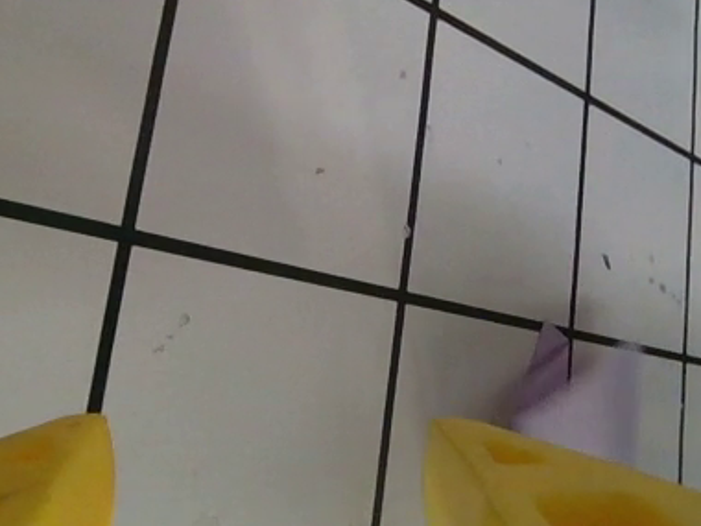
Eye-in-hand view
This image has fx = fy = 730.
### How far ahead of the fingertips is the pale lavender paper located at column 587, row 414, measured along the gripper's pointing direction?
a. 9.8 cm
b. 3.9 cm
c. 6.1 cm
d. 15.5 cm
d.

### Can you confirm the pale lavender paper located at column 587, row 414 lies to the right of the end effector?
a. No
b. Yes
b.

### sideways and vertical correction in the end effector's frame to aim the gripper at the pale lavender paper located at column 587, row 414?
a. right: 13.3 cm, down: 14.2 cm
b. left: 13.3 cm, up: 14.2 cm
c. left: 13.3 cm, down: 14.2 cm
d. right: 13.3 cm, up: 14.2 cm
a.

